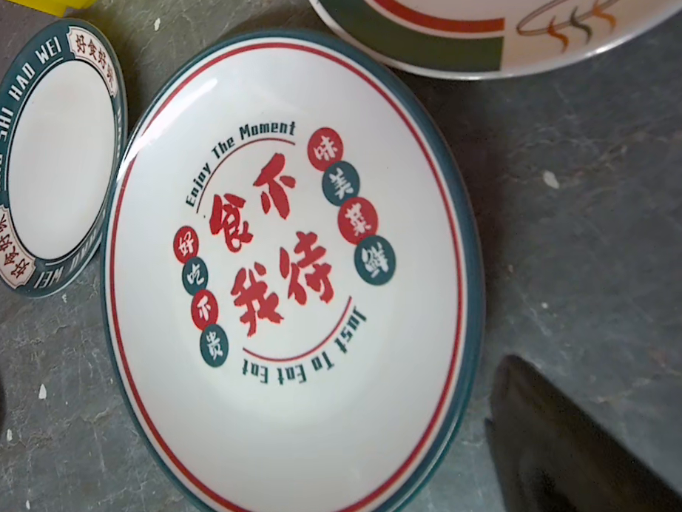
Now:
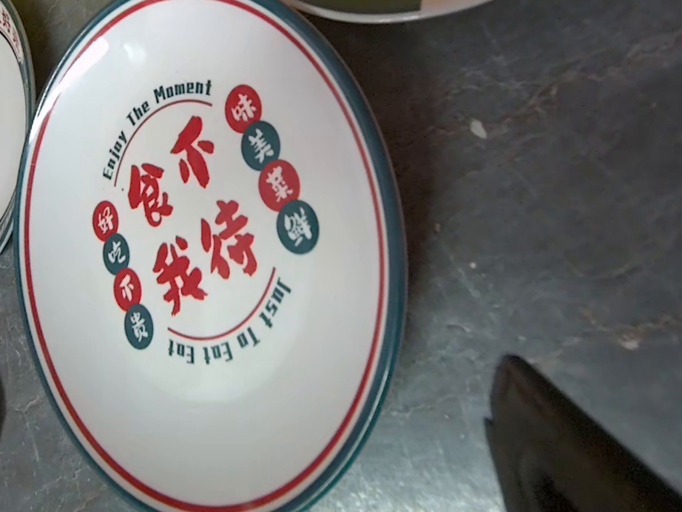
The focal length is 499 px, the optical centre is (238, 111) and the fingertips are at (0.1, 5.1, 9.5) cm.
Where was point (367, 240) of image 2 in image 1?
[444, 276]
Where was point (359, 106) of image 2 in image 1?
[440, 152]
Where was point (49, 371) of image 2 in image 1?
[127, 382]
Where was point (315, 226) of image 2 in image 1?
[392, 260]
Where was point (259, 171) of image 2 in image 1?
[338, 206]
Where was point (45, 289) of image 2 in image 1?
[126, 305]
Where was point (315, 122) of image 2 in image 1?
[396, 164]
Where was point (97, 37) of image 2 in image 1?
[190, 78]
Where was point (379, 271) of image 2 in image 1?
[457, 305]
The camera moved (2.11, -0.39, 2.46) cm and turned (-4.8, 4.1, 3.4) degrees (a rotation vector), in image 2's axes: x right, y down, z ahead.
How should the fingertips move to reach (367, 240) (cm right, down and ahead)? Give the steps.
In image 1: (444, 276)
Lens distortion: small
Without the rotation = (444, 276) rotated by (4.8, -4.1, -3.4) degrees = (407, 216)
Disparity in x = 407 - 367 = 40 px
Pixels from centre = 407 - 238 = 169 px
Depth = (focal length * move right - pixels from centre * move ahead) / disparity = (499 * 2.11 - 169 * 2.46) / 40 = (1052.89 - 415.74) / 40 = 637.15 / 40 = 15.9 cm
Right of the camera: about 4.1 cm
Down from the camera: about 3.8 cm
Offset = (right, down, depth) - fingertips = (4.1, 3.8, 15.9) - (0.1, 5.1, 9.5) = (4.0, -1.3, 6.4) cm
If I closed now, would that point be between the fingertips? no
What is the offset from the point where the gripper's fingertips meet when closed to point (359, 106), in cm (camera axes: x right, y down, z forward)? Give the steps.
In image 1: (440, 152)
Lens distortion: small
Without the rotation = (440, 152) rotated by (4.8, -4.1, -3.4) degrees = (400, 99)
Disparity in x = 400 - 359 = 41 px
Pixels from centre = 400 - 238 = 162 px
Depth = (focal length * move right - pixels from centre * move ahead) / disparity = (499 * 2.11 - 162 * 2.46) / 41 = (1052.89 - 398.52) / 41 = 654.37 / 41 = 16.0 cm
Right of the camera = (x - centre x) * depth / focal length = (359 - 238) * 16.0 / 499 = 3.9 cm
Down from the camera = (y - centre y) * depth / focal length = (106 - 111) * 16.0 / 499 = -0.2 cm
Offset = (right, down, depth) - fingertips = (3.9, -0.2, 16.0) - (0.1, 5.1, 9.5) = (3.8, -5.3, 6.5) cm
If I closed now, would that point be between the fingertips? no
